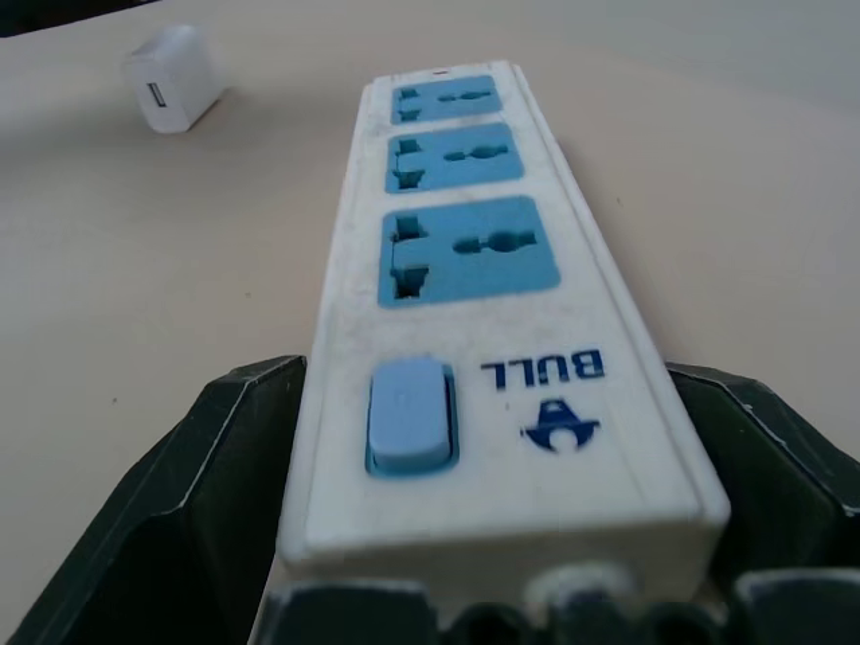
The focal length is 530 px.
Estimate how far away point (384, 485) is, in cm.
6.6
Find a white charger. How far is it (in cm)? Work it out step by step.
Location: (171, 74)
Opposite edges: (155, 37), (195, 121)
Span in pixels = sqrt((195 - 155)**2 + (121 - 37)**2) = 93 px
Real span ~ 4.3 cm
Distance from the camera = focal length * real span / span in pixels = 530 * 4.3 / 93 = 24.5 cm
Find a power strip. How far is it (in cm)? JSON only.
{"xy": [497, 446], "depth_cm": 6.9}
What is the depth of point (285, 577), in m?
0.06
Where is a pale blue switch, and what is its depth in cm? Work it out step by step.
Location: (407, 419)
Opposite edges: (368, 415), (448, 415)
Span in pixels = 448 - 368 = 80 px
Real span ~ 1.0 cm
Distance from the camera = focal length * real span / span in pixels = 530 * 1.0 / 80 = 6.6 cm
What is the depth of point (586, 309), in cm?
8.5
